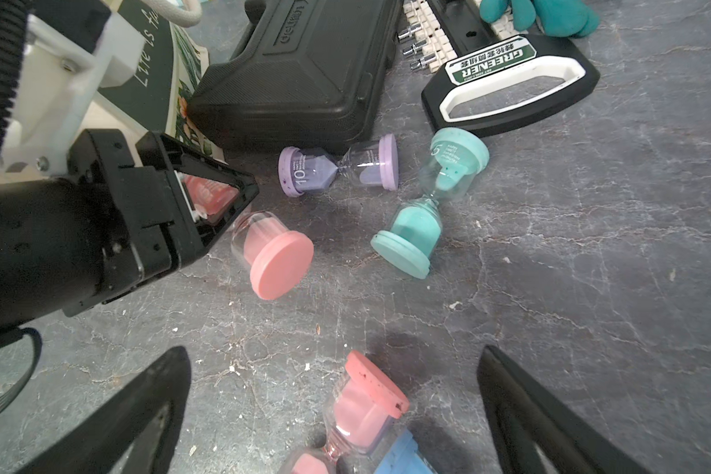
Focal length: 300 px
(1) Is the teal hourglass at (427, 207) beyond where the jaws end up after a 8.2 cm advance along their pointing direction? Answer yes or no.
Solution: Yes
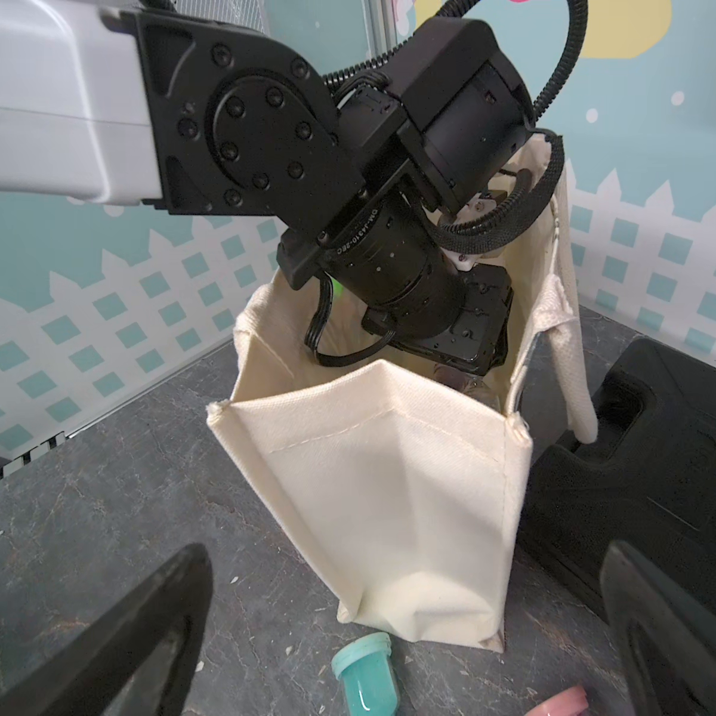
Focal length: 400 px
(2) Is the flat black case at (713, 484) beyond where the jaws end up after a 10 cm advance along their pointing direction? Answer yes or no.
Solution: Yes
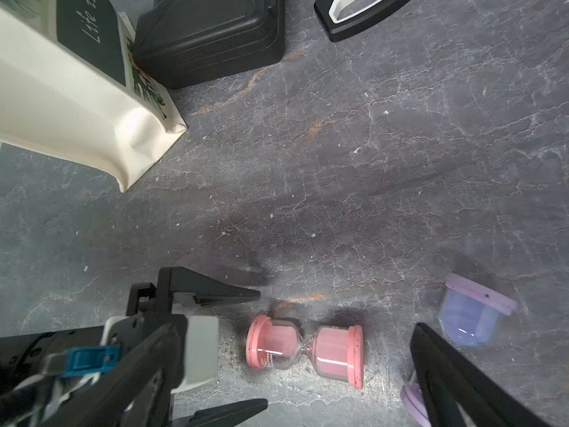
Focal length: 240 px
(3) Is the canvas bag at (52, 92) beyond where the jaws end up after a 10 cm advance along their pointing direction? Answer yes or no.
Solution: Yes
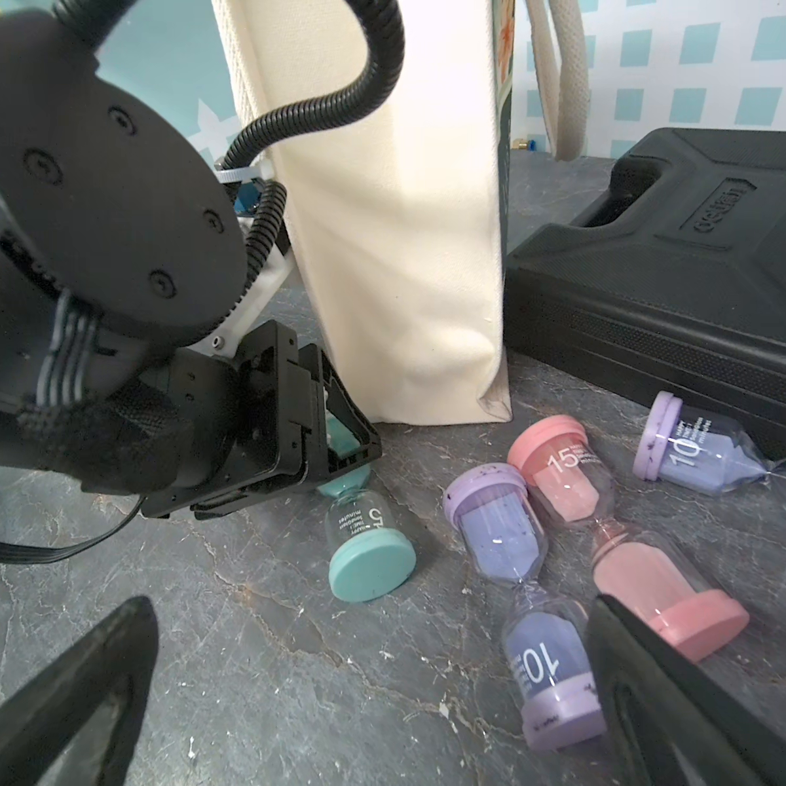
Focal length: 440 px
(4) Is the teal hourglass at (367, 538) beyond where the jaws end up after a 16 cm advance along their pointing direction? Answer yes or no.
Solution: No
